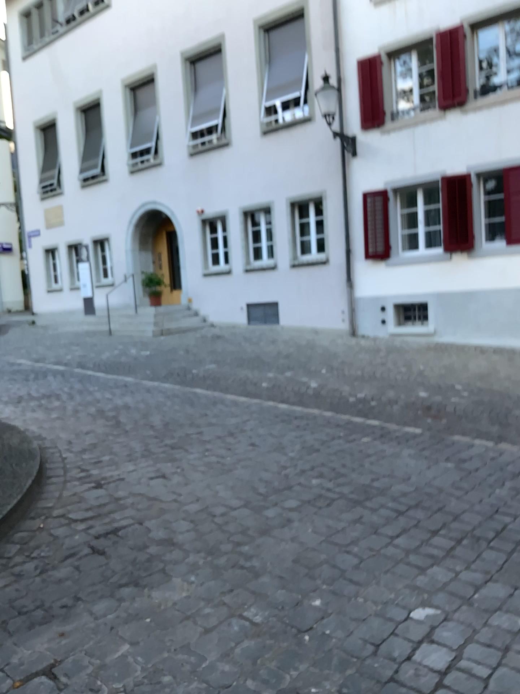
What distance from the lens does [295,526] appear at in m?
3.14

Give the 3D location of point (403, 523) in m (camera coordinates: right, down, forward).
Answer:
(0.79, 1.01, 3.20)

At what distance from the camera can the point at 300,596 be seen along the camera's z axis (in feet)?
7.97

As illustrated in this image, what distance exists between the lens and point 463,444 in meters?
4.82

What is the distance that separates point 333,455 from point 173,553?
2.03m

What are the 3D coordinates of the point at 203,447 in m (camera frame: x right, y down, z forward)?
(-0.45, 0.86, 4.68)

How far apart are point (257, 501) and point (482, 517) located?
1.29m

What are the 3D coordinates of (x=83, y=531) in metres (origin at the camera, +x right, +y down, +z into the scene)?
(-0.90, 0.99, 3.01)

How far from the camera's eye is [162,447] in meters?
4.65

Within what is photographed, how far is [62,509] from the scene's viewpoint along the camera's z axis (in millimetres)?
3273

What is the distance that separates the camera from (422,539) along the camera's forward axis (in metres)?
3.00

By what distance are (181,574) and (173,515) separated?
0.69m

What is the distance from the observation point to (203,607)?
2.33 meters

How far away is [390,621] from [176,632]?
2.70 feet

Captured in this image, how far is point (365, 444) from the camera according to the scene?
4891 mm

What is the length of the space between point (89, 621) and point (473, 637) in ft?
4.76

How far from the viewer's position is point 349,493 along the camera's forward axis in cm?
367
